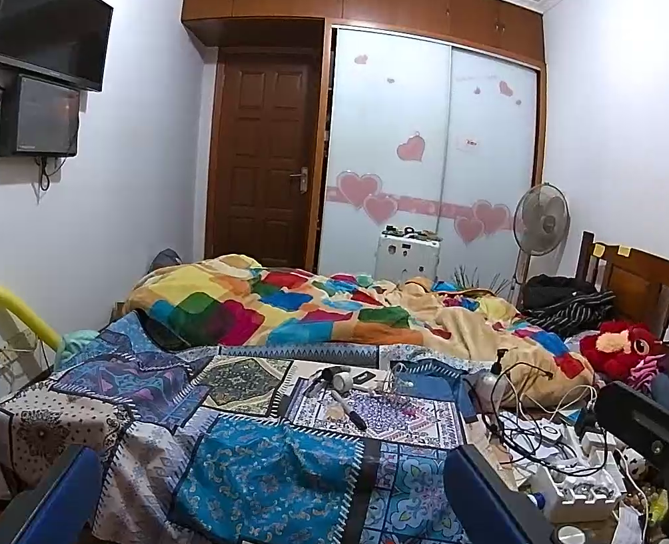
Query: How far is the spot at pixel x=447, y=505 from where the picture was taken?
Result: 0.53m
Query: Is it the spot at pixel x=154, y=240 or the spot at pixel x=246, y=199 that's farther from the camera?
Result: the spot at pixel x=246, y=199
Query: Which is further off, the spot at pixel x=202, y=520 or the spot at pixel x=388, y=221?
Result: the spot at pixel x=388, y=221
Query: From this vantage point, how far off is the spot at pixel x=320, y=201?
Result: 2.61m
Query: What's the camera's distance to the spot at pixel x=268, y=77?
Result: 3.02m
